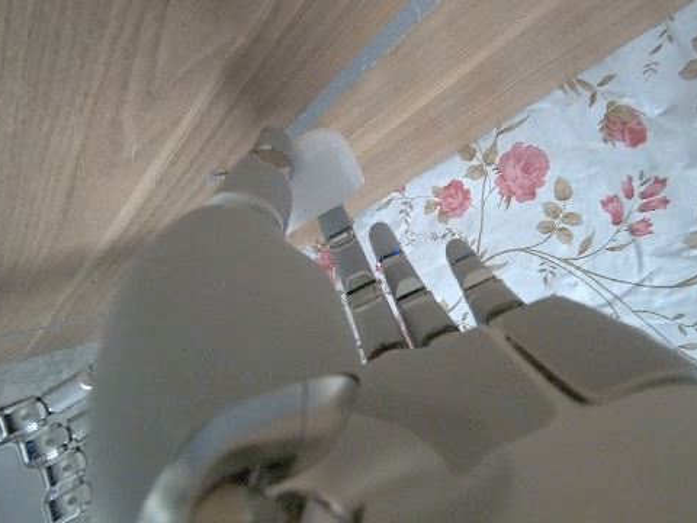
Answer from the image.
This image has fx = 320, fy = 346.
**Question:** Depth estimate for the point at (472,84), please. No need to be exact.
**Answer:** Estimated at 29 cm.

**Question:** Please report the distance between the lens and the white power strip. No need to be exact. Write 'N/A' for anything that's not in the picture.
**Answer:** N/A

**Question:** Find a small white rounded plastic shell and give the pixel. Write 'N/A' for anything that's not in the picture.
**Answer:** (323,164)

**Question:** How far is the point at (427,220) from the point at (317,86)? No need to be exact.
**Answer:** Somewhere around 32 cm.

